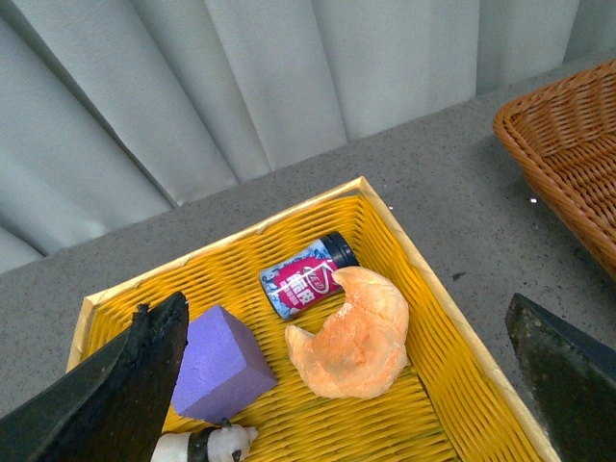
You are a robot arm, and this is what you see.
[request] Before approaching the basket seen at <452, 408>, how far must I move horizontally and vertically to be lined up?
[reply] 8.4 cm to the right / 15.3 cm down
[request] how much further forward from the gripper tips to the basket seen at <452, 408>
[reply] 8.0 cm
